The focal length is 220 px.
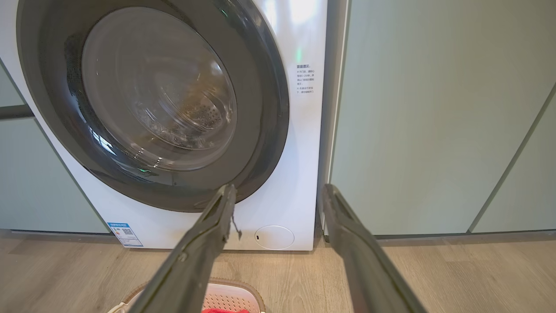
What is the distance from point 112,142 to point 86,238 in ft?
1.803

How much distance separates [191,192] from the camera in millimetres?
488

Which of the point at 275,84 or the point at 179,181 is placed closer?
the point at 275,84

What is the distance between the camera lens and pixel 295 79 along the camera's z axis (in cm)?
38.3

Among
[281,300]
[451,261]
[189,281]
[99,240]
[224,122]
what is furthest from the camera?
[99,240]

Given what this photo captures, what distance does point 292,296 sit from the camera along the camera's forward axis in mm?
563

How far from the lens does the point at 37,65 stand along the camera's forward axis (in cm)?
35.0

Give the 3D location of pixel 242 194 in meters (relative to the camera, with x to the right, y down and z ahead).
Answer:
(-0.079, 0.084, 0.476)

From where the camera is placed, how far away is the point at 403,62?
1.250ft

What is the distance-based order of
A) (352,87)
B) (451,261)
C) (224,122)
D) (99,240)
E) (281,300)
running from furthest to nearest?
(99,240), (451,261), (281,300), (224,122), (352,87)

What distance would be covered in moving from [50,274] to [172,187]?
1.921 ft

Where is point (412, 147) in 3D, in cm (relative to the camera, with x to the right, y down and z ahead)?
(29.2, -1.9, 47.0)

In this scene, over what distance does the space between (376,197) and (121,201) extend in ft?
2.163

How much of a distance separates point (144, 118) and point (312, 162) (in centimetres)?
37.6

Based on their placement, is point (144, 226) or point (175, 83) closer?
point (175, 83)

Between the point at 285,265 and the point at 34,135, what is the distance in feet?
2.327

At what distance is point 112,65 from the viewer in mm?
394

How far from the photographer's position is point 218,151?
1.528 feet

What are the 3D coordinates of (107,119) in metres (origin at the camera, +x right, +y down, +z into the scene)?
(-0.360, -0.077, 0.443)

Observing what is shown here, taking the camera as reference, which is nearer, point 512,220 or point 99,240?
point 512,220

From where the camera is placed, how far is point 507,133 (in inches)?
17.92

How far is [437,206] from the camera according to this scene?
56.0cm

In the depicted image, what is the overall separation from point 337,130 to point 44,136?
658 millimetres
